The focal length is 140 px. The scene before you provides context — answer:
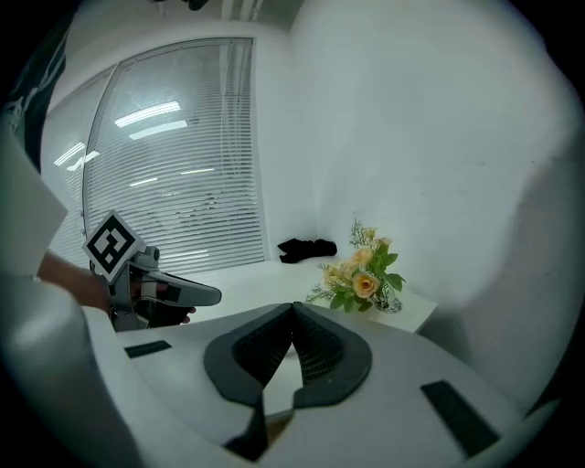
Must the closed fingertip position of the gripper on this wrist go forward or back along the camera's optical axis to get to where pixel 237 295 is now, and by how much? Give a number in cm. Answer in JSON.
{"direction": "forward", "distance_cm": 28.3}

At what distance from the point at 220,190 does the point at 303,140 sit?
514mm

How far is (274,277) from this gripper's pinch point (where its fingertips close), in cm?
40.9

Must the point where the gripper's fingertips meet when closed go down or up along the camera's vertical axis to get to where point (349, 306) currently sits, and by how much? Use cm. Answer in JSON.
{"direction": "down", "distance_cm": 9.6}

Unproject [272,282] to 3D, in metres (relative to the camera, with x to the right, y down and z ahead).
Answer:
(-0.071, 0.166, 0.456)

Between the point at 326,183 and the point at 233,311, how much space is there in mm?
612

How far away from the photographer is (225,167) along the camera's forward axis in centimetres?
59.3

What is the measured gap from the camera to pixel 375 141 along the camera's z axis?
332mm

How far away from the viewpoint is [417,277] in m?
0.28

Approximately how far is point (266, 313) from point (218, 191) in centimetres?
66.6

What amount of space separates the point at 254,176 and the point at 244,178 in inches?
1.98

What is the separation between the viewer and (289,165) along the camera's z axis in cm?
67.2

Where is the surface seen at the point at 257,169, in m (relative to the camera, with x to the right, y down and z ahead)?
(-0.178, -0.320, 0.632)

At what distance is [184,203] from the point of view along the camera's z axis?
21.53 inches

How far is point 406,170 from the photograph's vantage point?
273 mm

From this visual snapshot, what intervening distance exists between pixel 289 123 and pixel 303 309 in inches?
33.92

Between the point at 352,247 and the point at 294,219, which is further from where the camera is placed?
the point at 294,219

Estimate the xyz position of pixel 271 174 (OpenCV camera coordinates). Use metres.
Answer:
(-0.111, -0.298, 0.645)

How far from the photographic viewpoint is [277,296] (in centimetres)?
37.1

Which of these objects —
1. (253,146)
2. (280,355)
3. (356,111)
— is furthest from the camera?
(253,146)

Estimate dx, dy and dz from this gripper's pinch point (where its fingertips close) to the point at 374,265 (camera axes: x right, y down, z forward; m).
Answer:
(0.154, 0.004, 0.122)

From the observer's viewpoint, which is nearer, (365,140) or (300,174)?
(365,140)

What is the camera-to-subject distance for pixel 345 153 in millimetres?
462

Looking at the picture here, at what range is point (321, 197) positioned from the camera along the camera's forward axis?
67.8cm

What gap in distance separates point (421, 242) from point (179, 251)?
0.92 m

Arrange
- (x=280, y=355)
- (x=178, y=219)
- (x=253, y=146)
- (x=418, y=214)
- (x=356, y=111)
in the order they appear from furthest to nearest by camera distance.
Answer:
(x=253, y=146) → (x=178, y=219) → (x=356, y=111) → (x=418, y=214) → (x=280, y=355)

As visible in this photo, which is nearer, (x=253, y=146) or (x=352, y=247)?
(x=352, y=247)
